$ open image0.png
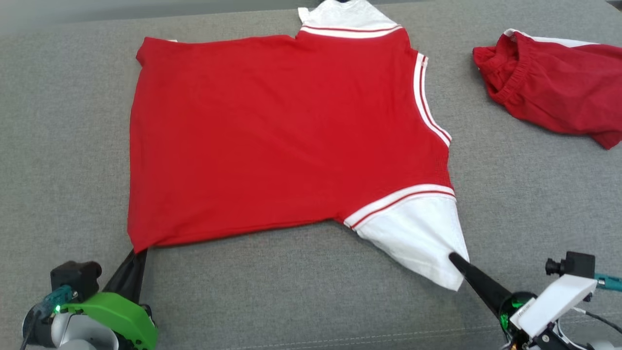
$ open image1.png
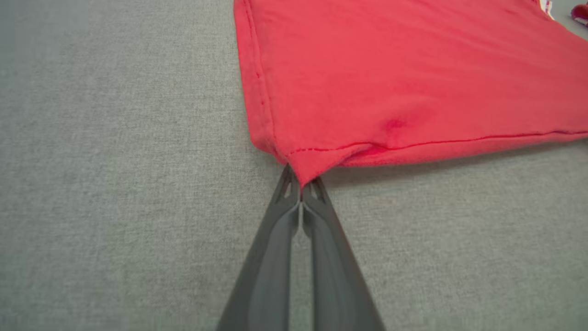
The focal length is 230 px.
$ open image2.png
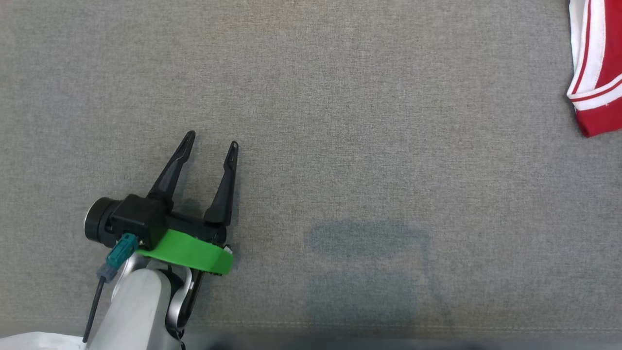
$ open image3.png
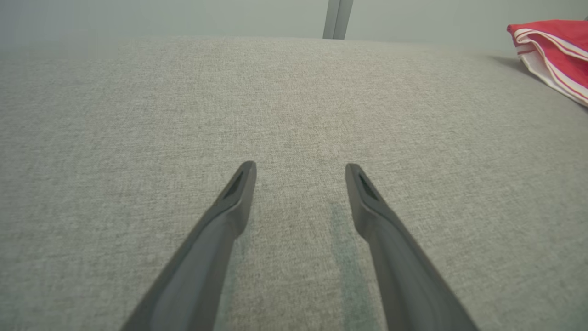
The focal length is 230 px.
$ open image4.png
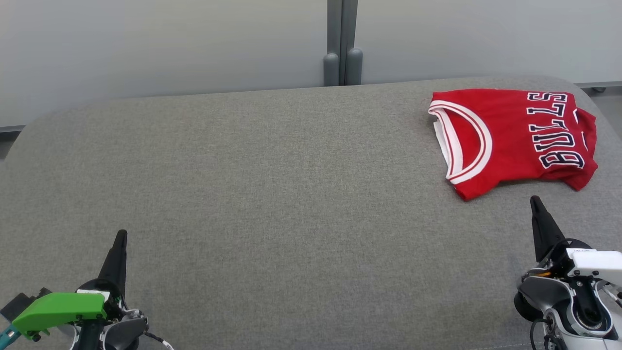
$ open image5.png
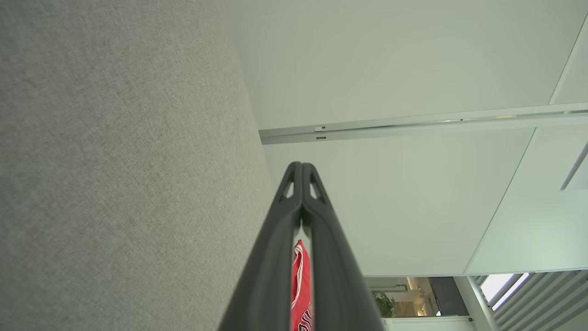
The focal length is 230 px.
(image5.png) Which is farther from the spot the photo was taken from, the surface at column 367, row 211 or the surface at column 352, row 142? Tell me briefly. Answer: Farther: the surface at column 367, row 211
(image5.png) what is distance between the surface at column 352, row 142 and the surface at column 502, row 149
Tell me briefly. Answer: Best guess: 52.7 cm.
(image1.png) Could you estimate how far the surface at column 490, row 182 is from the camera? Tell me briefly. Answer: Roughly 13.6 cm from the viewpoint.
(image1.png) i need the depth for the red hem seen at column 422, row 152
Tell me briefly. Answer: Estimated at 13.0 cm.
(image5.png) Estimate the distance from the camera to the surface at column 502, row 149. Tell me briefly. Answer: About 75.4 cm.
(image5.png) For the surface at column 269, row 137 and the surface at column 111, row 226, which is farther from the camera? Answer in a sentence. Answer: The surface at column 269, row 137 lies farther out.
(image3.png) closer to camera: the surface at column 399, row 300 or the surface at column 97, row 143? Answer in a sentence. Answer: The surface at column 399, row 300 is closer.
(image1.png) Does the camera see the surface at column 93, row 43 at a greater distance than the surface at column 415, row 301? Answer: Yes
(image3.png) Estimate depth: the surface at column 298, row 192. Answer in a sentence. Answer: The surface at column 298, row 192 sits about 11.9 cm away.
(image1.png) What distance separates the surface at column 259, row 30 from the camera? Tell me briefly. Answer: Depth: 16.5 cm.
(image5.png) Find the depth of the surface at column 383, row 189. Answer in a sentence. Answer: I'd say 88.5 cm.
